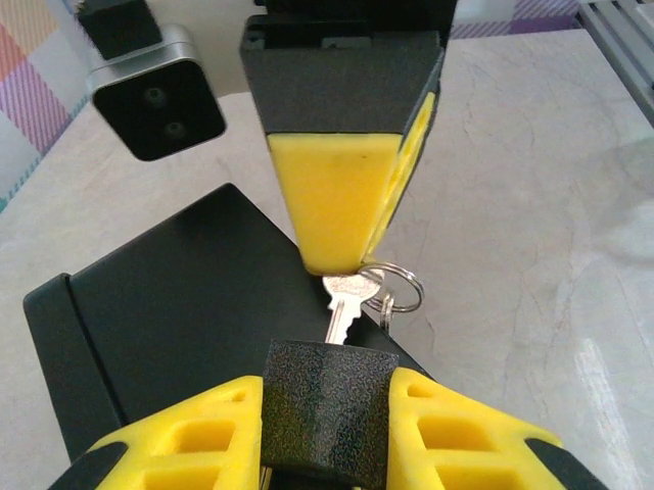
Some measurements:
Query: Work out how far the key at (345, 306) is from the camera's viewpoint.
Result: The camera is 4.1 in from the key at (345, 306).
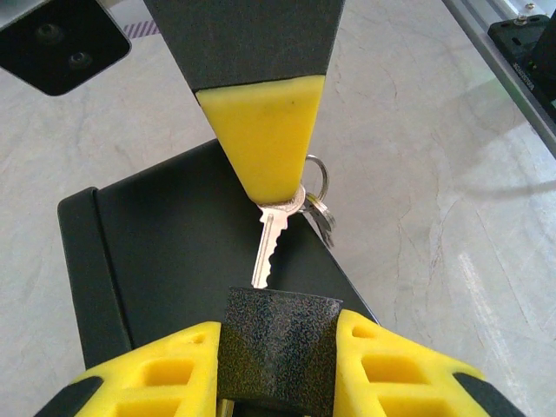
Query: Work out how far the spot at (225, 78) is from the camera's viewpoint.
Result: The camera is 3.4 in from the spot at (225, 78).
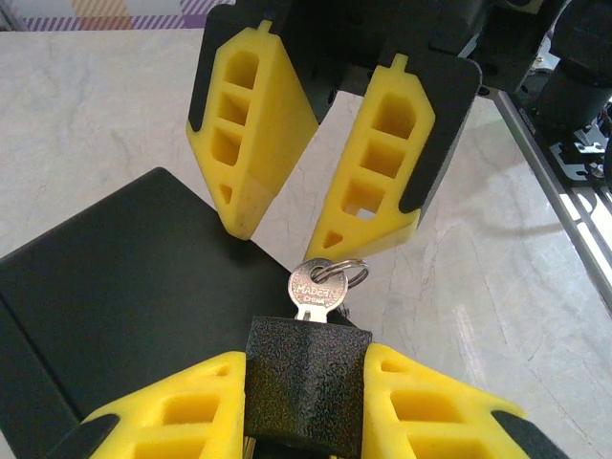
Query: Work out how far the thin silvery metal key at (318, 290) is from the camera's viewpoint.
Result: The camera is 4.0 in from the thin silvery metal key at (318, 290).
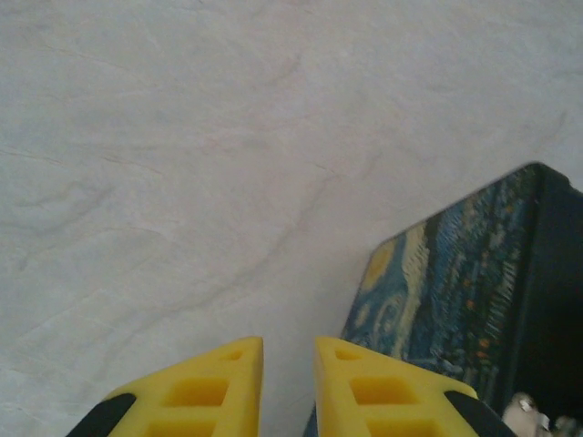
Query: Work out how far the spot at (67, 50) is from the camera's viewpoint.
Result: The camera is 13.2 in from the spot at (67, 50).
